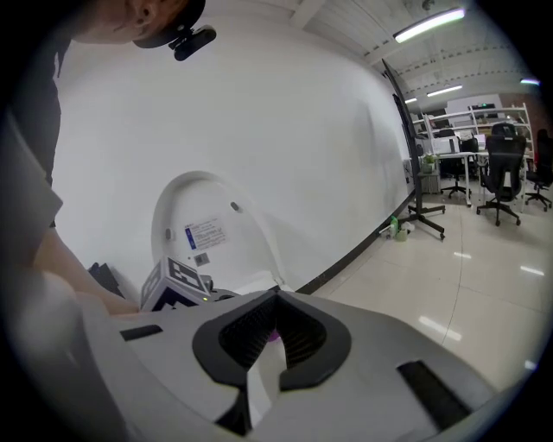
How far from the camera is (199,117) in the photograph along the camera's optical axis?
18.89 inches

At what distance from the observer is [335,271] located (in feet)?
3.514

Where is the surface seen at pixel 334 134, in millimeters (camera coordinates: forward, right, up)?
(894, 461, 703)

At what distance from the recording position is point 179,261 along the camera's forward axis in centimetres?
37.8

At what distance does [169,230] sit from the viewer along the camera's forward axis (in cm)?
37.6

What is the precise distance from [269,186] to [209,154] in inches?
13.69

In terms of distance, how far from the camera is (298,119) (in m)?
0.745

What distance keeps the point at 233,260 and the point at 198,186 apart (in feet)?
0.996

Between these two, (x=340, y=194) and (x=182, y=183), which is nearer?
(x=182, y=183)

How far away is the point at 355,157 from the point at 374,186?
1.387 feet

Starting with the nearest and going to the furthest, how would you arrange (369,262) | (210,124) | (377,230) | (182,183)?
(182,183) < (210,124) < (369,262) < (377,230)

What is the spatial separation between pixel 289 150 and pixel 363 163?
837 mm

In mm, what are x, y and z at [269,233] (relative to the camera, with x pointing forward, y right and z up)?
(498, -33, -48)

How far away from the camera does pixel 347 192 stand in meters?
1.007

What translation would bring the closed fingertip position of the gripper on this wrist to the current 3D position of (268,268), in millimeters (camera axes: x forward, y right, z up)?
(395, -30, -134)

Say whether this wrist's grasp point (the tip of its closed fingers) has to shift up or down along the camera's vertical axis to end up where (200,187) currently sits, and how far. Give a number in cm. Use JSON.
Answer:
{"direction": "up", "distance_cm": 17.5}

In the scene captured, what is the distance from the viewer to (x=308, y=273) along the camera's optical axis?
36.18 inches

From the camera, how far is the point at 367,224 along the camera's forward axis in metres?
1.183

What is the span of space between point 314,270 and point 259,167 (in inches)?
32.33

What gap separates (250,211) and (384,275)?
113.9 cm

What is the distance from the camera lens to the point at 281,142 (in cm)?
71.0

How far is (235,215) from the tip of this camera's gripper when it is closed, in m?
0.400

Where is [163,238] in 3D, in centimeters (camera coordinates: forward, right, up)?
(36.2, -38.9, -6.0)

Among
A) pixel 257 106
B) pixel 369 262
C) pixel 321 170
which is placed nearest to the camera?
pixel 257 106

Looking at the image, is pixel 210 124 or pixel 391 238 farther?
pixel 391 238

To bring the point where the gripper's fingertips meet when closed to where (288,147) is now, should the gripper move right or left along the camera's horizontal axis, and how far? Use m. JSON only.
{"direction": "right", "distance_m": 0.071}

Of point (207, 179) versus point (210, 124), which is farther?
point (210, 124)
